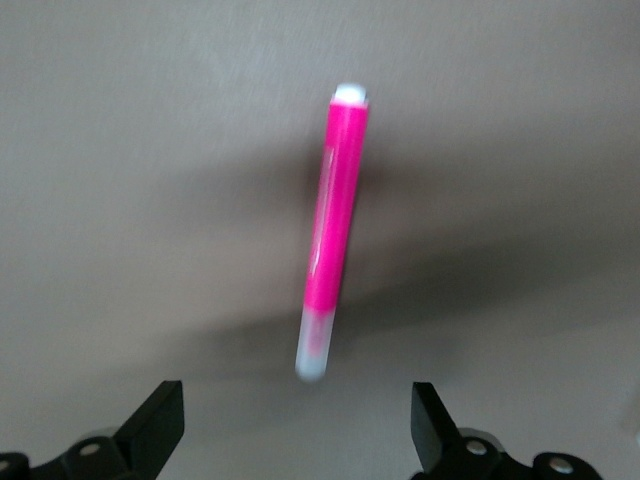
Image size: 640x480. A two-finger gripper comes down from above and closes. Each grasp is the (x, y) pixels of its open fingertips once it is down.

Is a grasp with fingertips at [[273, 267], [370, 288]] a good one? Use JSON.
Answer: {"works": true}

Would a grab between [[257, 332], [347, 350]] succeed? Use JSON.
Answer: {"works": false, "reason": "slips"}

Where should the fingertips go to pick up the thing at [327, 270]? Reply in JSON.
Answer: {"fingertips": [[269, 232], [392, 211]]}

